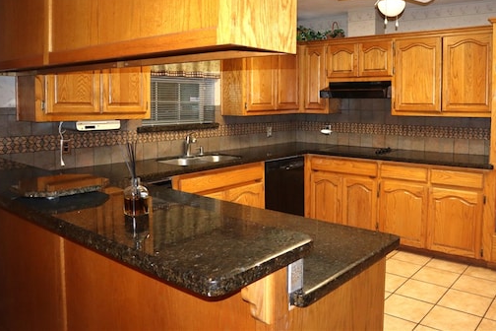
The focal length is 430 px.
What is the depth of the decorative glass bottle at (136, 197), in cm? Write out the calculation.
Endpoints: (136, 177), (136, 216)
Real size ≈ 15.3 cm
Size in the image = 216 − 177 = 39 px
Depth = focal length × real size / size in the image = 430 × 15.3 / 39 = 168.7 cm
